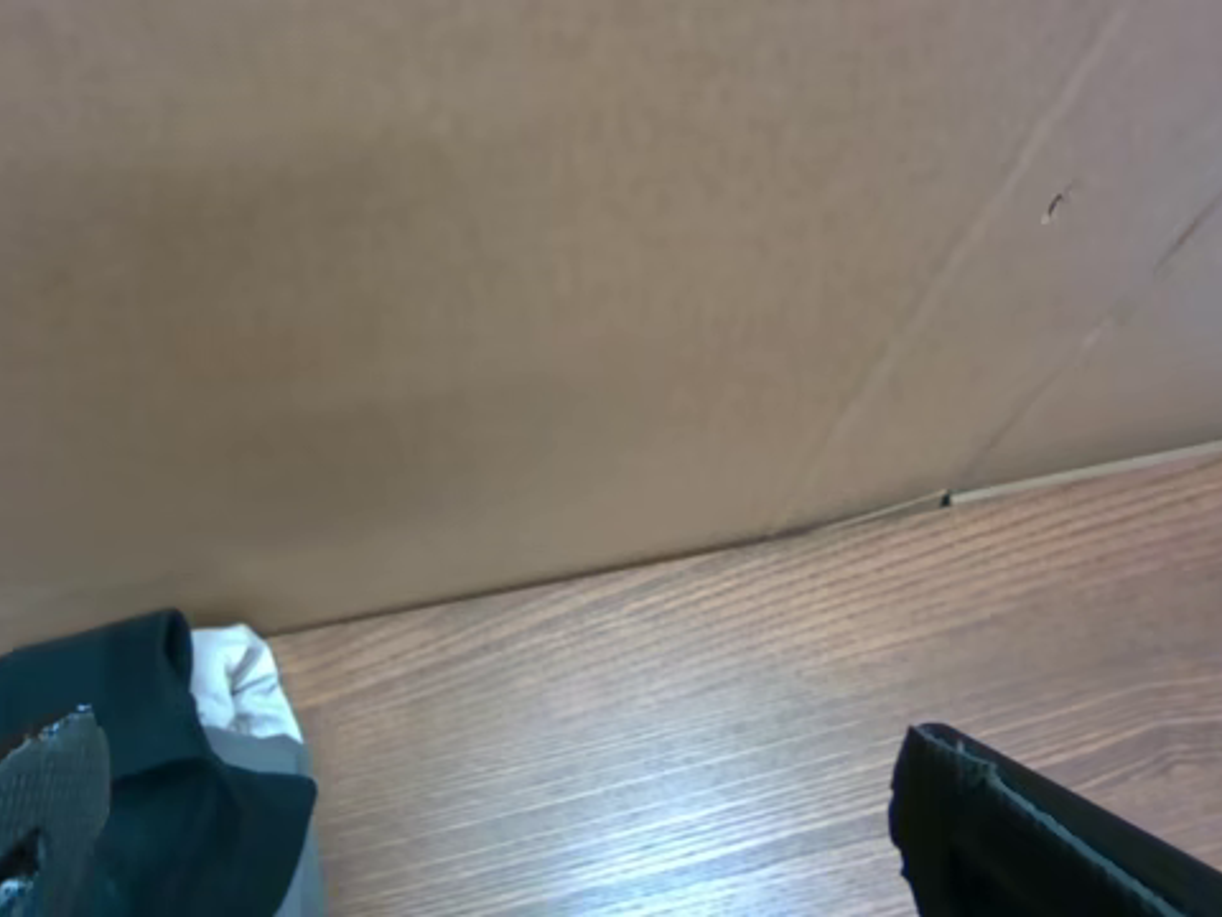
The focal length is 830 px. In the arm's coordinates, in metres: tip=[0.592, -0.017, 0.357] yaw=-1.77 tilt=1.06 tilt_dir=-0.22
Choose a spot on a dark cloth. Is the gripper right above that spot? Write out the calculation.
Dark cloth: pixel (204, 831)
Where the gripper would land: below the picture
Gap right in the picture ≈ -0.096 m
Gap up in the picture ≈ 0.029 m
Picture right, in the arm's axes = (cos(yaw), sin(yaw)) = (cos(-1.77), sin(-1.77)) = (-0.198, -0.980)
Picture up, in the arm's axes = (-sin(yaw), cos(yaw)) = (0.980, -0.198)
Move = gap right × picture right + gap up × picture up = -0.096 × (-0.198, -0.980) + 0.029 × (0.980, -0.198) = (0.047, 0.088) m
Goal = tip + move = (0.592, -0.017) + (0.047, 0.088) = (0.639, 0.071) m
Distance to move = √(0.047² + 0.088²) = 0.100 m
Lined up (within 0.02 m)? 0.100 ≥ 0.02, so no
